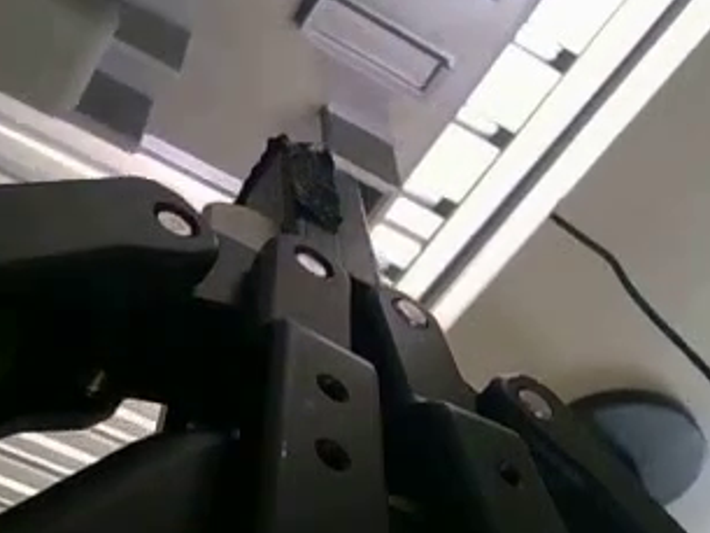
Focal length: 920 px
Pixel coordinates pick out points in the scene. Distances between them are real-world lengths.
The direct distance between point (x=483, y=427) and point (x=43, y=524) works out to 4.9 cm.
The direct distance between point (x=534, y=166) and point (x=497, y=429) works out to 31.0 cm.
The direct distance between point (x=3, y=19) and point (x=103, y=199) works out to 11.5 cm.
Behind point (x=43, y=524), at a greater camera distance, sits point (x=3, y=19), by 12.8 cm.
